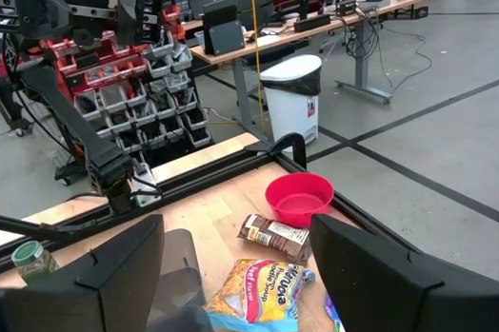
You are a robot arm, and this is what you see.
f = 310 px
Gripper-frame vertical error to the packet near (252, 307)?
Down: 235mm.
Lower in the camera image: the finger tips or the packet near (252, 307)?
The packet near (252, 307).
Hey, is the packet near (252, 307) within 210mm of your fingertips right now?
No.
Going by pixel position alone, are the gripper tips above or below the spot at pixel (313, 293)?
Above.
